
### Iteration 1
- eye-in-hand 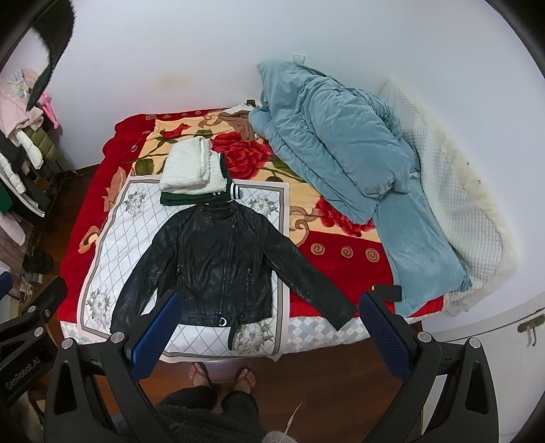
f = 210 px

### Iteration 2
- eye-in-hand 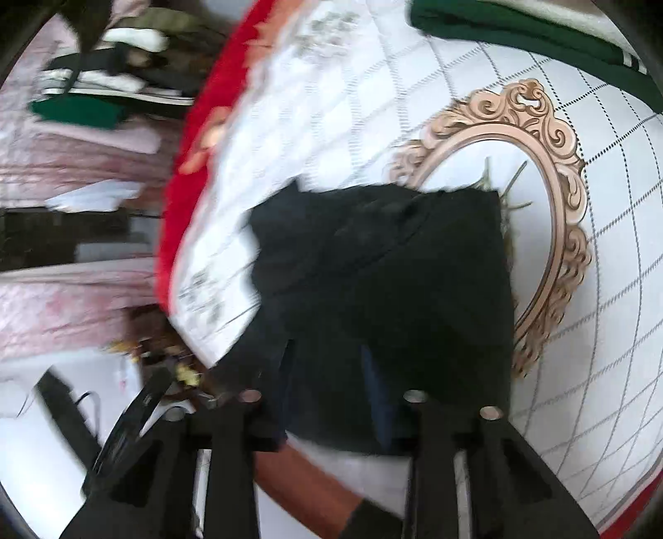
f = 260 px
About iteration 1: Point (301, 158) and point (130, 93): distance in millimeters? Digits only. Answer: 1390
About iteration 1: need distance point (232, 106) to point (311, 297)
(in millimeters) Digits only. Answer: 1417
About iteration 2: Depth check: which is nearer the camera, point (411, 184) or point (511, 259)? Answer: point (511, 259)
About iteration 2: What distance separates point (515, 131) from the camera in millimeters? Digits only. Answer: 152
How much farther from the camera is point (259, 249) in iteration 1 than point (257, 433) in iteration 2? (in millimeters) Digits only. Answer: 758
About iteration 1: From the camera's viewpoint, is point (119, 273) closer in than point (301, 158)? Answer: yes
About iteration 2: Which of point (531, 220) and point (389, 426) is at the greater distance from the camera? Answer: point (531, 220)
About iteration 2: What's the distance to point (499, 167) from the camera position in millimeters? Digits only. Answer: 170
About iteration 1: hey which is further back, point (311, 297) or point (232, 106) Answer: point (232, 106)
